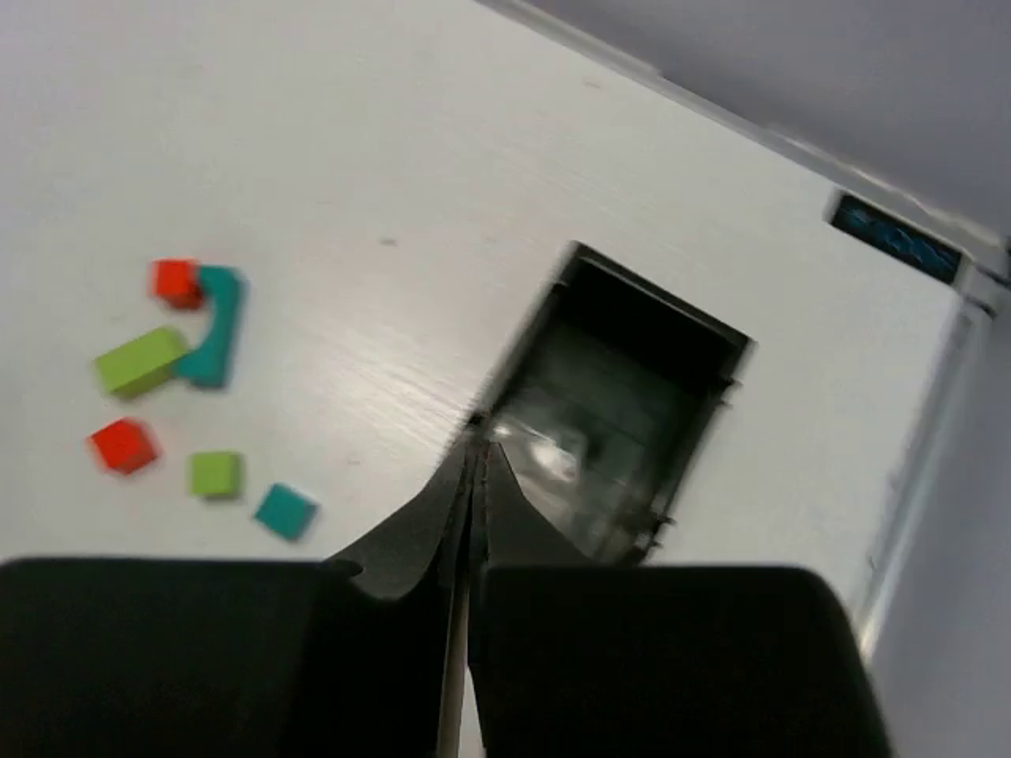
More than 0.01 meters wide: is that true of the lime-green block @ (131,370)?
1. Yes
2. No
1.
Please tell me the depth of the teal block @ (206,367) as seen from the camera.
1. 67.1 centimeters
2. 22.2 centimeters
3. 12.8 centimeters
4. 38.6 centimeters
4.
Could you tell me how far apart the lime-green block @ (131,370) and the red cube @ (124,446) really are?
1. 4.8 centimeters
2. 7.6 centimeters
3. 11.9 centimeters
1.
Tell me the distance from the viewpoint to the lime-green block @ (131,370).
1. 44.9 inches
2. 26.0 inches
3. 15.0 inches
3.
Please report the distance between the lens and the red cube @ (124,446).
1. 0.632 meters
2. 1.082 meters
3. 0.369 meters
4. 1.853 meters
3.
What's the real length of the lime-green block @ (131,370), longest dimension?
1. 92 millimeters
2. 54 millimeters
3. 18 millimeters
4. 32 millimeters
2.
